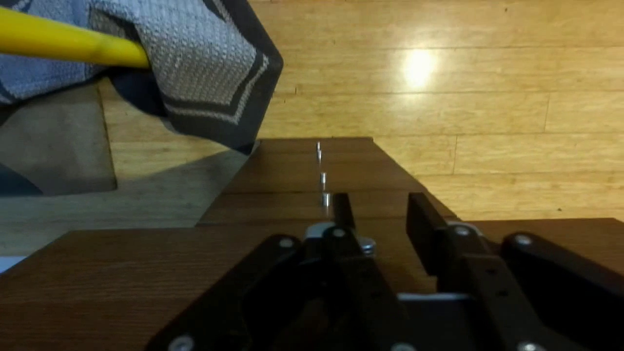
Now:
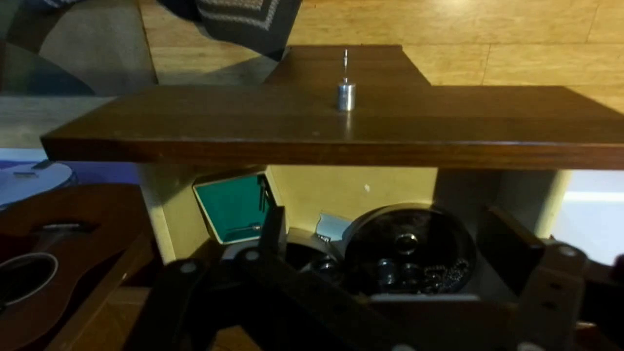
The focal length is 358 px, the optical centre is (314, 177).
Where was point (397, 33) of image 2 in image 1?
[367, 126]
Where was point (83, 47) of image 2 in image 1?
[34, 144]
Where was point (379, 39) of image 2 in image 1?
[349, 132]
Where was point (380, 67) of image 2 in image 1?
[356, 159]
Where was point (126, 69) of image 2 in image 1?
[80, 165]
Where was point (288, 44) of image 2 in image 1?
[258, 137]
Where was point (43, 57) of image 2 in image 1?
out of view
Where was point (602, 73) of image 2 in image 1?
[563, 160]
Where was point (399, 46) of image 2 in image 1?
[370, 138]
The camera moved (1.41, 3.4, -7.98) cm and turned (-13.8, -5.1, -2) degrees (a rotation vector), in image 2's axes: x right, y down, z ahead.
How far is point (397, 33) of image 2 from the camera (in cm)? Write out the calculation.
Same point in image 1: (367, 126)
Lens distortion: small
Without the rotation = (367, 126) rotated by (13.8, 5.1, 2) degrees = (408, 34)
Disparity in x = 408 − 397 = 11 px
Pixels from centre = 408 − 314 = 94 px
Depth = (focal length × move right − pixels from centre × move ahead) / disparity = (358 × 1.41 − 94 × (-7.98)) / 11 = (504.78 − (-750.12)) / 11 = 1254.9 / 11 = 114.1 cm
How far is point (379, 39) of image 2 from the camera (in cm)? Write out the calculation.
Same point in image 1: (349, 132)
Lens distortion: small
Without the rotation = (349, 132) rotated by (13.8, 5.1, 2) degrees = (388, 40)
Disparity in x = 388 − 379 = 9 px, too small to triangulate
Depth by eye ≈ 116.4 cm
